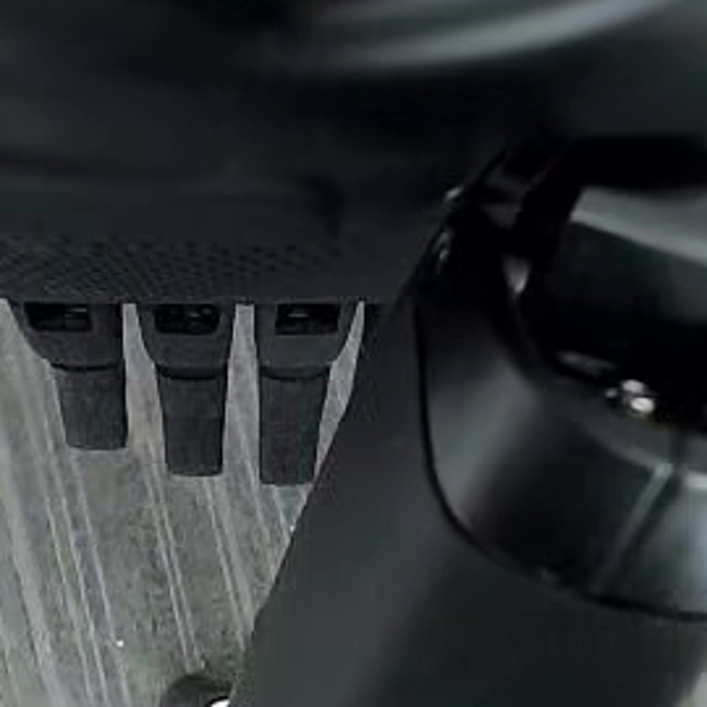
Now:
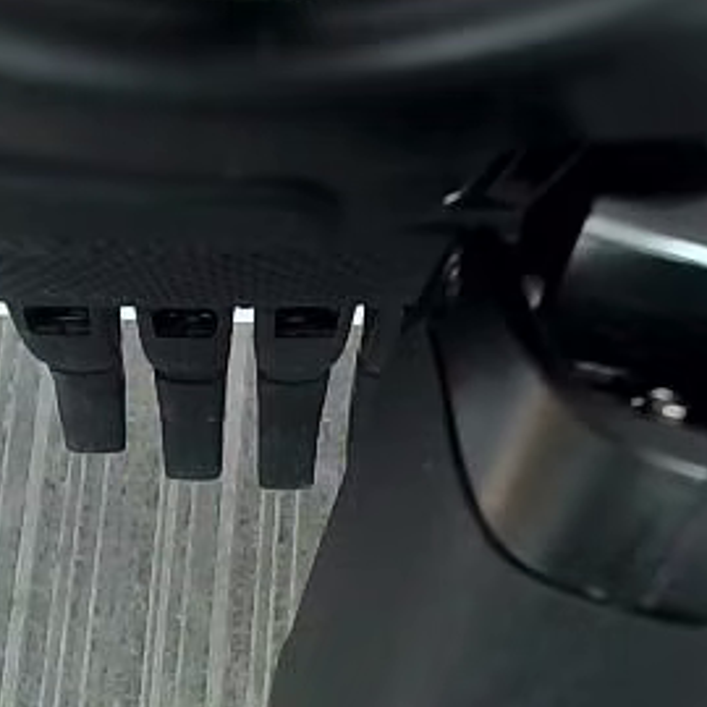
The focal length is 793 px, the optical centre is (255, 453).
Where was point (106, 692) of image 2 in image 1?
out of view
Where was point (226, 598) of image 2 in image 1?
[25, 527]
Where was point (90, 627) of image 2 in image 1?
out of view
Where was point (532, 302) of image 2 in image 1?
on the gripper
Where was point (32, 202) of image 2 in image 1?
on the gripper
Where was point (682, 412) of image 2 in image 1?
on the gripper
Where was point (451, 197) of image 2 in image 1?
on the gripper
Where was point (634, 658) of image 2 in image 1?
on the gripper
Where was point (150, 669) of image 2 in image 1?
out of view
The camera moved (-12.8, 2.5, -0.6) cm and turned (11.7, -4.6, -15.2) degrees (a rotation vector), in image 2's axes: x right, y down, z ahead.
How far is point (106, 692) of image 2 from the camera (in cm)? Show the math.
Same point in image 1: out of view, so can't triangulate
Depth by eye ≈ 58.7 cm
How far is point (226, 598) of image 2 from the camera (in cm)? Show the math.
Same point in image 1: (25, 527)
Lens distortion: small
Without the rotation = (25, 527) rotated by (-11.7, 4.6, 15.2) degrees = (53, 634)
Disparity in x = 53 - 226 = -173 px
Pixels from centre = 53 - 255 = -202 px
Depth = (focal length * move right - pixels from centre * move ahead) / disparity = (793 * (-12.8) - (-202) * (-0.6)) / (-173) = (-10150.4 - 121.2) / (-173) = -10271.6 / (-173) = 59.4 cm
